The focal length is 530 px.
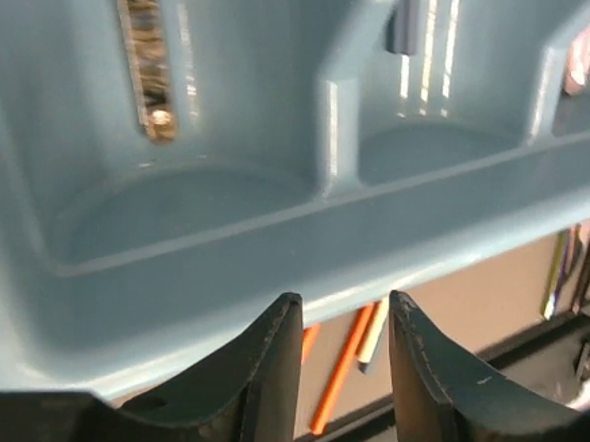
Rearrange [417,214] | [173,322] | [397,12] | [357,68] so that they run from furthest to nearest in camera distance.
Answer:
[397,12]
[417,214]
[357,68]
[173,322]

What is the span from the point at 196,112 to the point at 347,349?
0.19 meters

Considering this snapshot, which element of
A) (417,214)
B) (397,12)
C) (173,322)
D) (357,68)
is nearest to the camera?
(173,322)

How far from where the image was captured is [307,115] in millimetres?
204

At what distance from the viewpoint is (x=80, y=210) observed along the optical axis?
201 millimetres

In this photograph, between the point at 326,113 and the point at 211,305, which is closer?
the point at 211,305

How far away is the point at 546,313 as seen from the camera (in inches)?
17.75

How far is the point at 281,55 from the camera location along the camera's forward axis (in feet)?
0.66

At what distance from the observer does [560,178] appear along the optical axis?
24.4cm

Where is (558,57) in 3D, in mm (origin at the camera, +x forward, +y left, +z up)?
(242, -125, 78)

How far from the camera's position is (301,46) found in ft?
0.63

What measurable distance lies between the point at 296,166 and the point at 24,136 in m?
0.10

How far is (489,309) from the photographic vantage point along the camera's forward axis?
41.1cm

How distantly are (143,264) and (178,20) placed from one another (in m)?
0.09

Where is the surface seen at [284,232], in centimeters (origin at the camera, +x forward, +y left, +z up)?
(20.2, 0.4, -0.4)

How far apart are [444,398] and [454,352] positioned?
2.4cm

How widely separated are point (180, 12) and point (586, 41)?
245mm

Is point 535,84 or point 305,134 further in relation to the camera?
point 535,84

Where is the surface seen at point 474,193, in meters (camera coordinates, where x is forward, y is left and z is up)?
(0.231, -0.080, 0.012)

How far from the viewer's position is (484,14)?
253 mm

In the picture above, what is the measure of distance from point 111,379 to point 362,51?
13.3cm

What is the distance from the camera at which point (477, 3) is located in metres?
0.25
